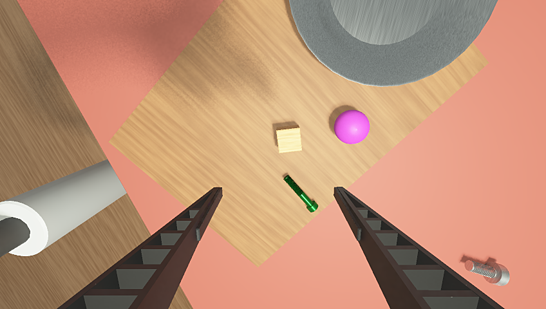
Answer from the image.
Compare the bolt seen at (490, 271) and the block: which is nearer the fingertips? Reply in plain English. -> closer: the block
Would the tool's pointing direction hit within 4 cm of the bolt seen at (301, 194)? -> nope
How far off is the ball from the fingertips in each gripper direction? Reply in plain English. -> You'd move 8.7 cm to the right, 1.1 cm up and 16.7 cm forward.
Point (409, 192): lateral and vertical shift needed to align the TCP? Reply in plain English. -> The offset is 18.8 cm to the right and 8.9 cm down.
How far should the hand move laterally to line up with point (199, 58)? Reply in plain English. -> Around 10.0 cm to the left.
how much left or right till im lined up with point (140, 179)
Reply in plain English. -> 19.8 cm to the left, roughly.
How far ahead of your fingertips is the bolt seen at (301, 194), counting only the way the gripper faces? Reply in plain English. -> 19.6 cm forward.
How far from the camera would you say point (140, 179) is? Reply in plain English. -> I'd estimate 36.9 cm.
